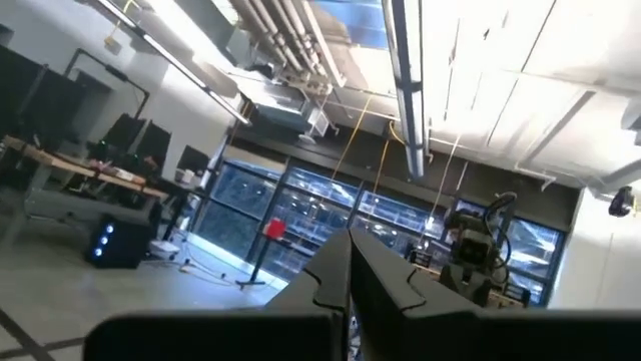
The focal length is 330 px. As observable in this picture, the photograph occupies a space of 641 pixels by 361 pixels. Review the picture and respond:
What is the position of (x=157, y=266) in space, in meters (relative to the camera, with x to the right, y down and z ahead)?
(-1.927, 0.962, 3.774)

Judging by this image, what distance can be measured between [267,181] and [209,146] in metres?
1.043

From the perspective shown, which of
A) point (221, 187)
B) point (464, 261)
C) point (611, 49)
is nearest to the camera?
point (464, 261)

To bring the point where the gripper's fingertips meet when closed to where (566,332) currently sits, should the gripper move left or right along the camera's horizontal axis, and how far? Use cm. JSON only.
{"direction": "right", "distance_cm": 1.7}

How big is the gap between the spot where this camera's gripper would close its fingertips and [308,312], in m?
0.076

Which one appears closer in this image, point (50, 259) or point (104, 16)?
point (50, 259)

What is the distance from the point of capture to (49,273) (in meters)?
2.580

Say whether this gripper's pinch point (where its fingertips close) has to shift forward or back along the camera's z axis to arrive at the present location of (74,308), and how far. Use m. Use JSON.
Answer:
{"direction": "forward", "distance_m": 2.140}

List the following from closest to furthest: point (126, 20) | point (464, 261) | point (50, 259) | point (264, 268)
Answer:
point (464, 261), point (50, 259), point (126, 20), point (264, 268)

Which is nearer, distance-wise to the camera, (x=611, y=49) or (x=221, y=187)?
(x=611, y=49)

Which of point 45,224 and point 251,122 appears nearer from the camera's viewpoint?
point 45,224

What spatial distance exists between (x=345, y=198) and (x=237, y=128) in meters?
2.312

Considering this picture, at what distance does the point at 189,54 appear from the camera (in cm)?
430.4

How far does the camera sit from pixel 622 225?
12.424ft

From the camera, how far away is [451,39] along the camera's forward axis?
265.3 cm

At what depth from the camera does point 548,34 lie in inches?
92.60

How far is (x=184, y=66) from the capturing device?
429.5 centimetres

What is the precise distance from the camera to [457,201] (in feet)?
14.822

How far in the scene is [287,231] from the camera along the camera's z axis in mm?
4961

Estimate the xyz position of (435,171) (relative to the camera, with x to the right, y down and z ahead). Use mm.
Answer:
(1631, -172, 4700)

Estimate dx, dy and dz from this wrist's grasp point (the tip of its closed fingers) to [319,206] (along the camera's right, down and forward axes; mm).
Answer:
(-49, 319, 4857)

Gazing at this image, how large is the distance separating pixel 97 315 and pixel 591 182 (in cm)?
513.0

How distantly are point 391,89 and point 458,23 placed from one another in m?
1.406

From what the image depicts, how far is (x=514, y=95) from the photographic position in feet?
10.205

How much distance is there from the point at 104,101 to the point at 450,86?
3.809 m

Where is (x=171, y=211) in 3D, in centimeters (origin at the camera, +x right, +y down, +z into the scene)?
(-224.0, 40.3, 480.5)

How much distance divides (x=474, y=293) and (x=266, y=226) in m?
4.501
